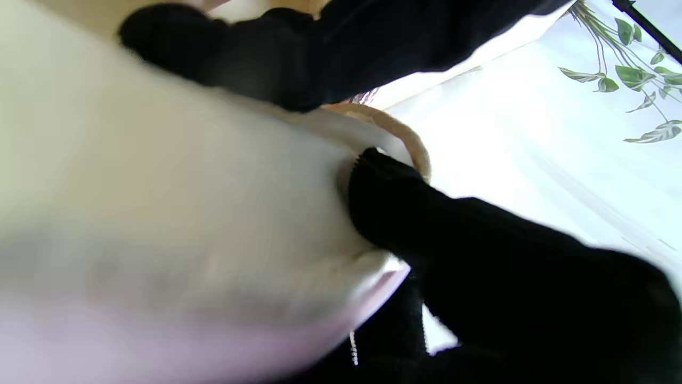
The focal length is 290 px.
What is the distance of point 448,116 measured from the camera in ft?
1.908

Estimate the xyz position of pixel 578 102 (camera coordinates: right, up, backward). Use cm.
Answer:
(52.6, 18.7, -60.6)

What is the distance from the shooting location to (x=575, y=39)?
68.2 centimetres

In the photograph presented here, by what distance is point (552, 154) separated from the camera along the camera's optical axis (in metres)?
0.556

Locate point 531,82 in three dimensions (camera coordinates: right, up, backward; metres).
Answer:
(0.443, 0.236, -0.630)

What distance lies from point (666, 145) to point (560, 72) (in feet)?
0.793

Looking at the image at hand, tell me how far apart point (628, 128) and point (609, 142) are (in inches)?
2.43

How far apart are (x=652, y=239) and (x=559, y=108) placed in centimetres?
28.8

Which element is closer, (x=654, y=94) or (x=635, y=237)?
(x=635, y=237)

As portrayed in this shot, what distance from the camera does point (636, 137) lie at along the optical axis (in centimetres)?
56.5

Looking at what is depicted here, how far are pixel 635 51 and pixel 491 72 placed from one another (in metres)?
0.366

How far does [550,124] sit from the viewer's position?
58.5 cm

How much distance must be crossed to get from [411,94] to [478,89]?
19.4 cm

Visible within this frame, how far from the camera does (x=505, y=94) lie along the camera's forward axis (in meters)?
0.616

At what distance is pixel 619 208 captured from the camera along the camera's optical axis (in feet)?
1.658

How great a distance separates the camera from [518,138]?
571 millimetres

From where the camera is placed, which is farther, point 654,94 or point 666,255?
point 654,94

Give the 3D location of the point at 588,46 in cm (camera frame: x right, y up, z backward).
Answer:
(61.2, 34.1, -67.4)

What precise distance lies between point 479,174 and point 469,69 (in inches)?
9.34

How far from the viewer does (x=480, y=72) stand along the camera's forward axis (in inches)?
25.14
